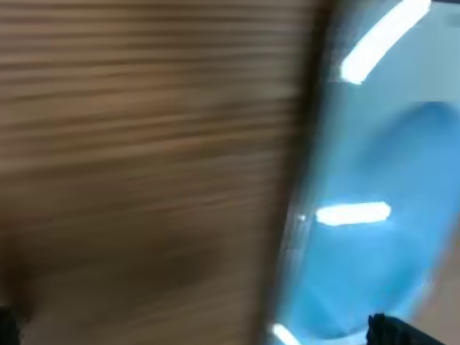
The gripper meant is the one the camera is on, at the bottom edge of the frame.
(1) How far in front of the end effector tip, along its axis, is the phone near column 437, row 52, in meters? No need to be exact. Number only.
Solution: 0.04
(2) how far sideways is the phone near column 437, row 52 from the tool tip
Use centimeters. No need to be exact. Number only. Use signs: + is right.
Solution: 6
